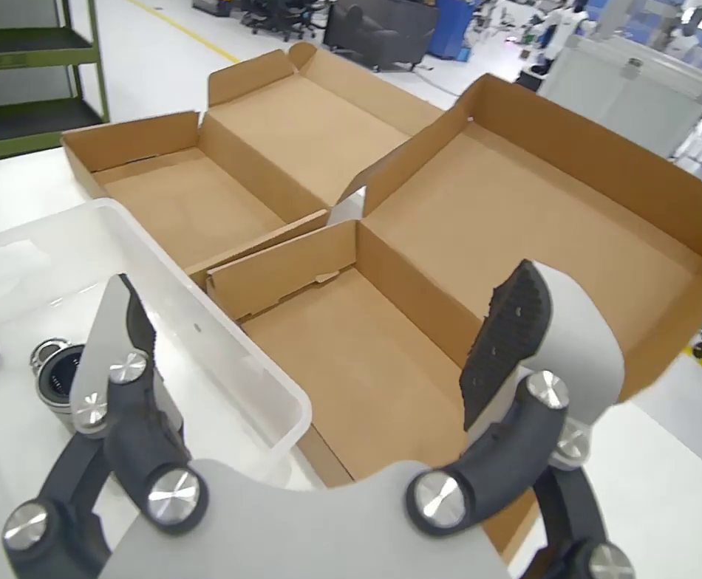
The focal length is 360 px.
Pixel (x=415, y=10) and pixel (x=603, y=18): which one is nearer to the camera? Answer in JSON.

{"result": "pixel (x=603, y=18)"}

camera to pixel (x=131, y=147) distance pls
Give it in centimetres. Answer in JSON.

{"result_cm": 49.2}

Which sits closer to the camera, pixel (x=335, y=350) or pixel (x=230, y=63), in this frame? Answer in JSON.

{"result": "pixel (x=335, y=350)"}

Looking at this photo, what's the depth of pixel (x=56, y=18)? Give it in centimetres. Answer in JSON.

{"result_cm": 115.3}

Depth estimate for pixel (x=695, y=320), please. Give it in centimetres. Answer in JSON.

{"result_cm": 29.6}

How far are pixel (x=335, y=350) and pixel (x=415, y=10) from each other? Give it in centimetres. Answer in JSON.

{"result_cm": 362.4}

